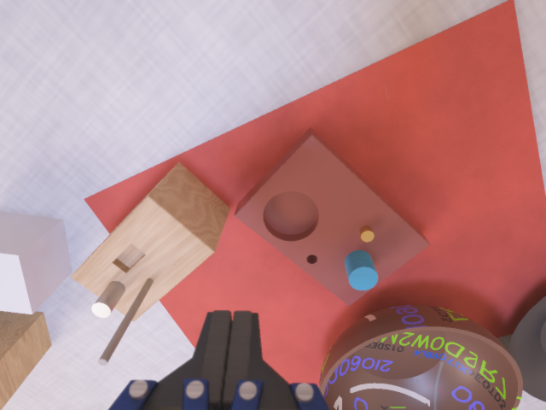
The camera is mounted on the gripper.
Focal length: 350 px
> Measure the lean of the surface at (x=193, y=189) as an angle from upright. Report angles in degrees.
0
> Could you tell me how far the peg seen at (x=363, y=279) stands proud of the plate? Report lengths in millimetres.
20
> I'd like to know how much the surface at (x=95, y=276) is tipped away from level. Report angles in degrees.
0
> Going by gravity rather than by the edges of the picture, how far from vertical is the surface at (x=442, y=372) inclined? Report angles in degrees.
56
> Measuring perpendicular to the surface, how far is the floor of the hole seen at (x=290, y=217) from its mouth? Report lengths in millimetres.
9
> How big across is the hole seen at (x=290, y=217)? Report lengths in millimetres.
37
